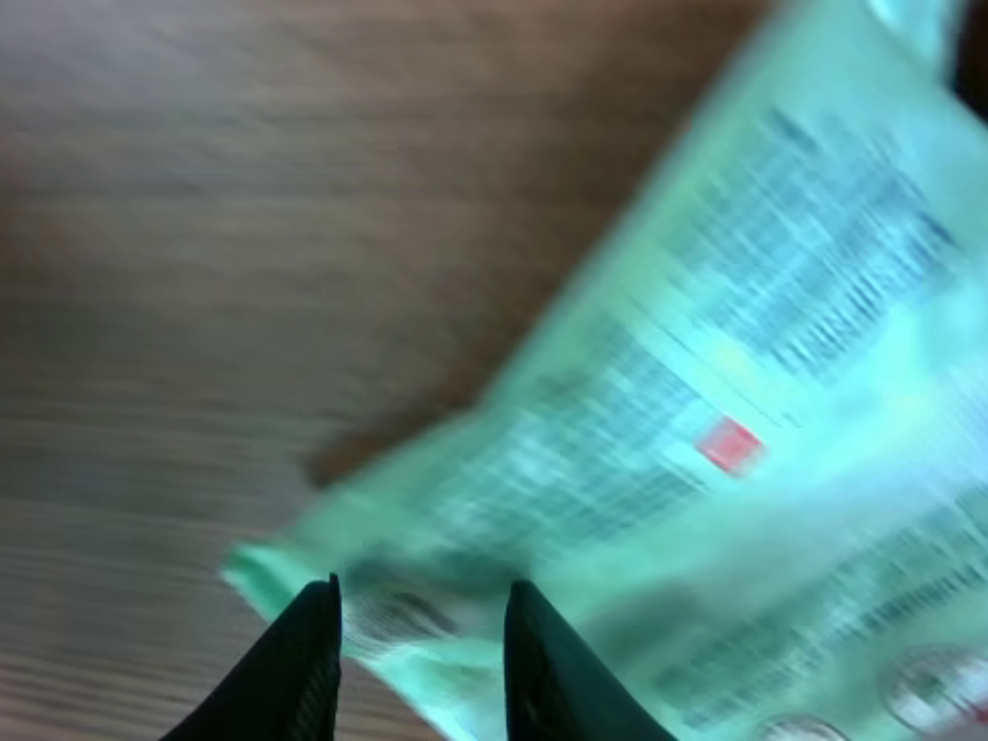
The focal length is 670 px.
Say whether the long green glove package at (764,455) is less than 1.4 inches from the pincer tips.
No.
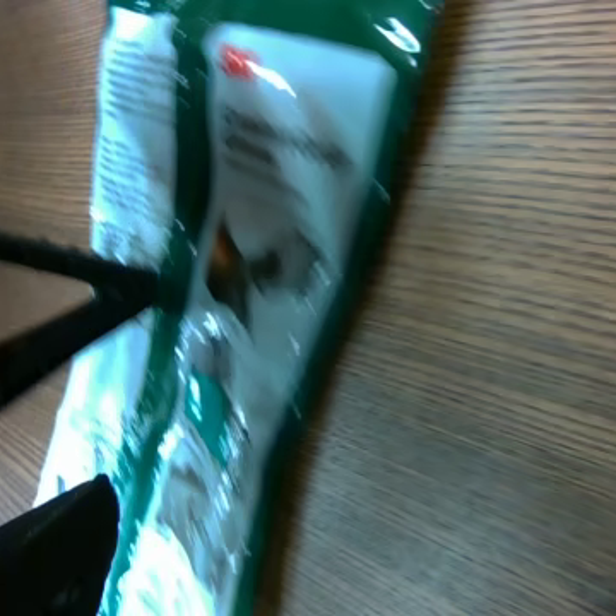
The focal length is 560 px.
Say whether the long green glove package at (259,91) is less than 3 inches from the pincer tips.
No.
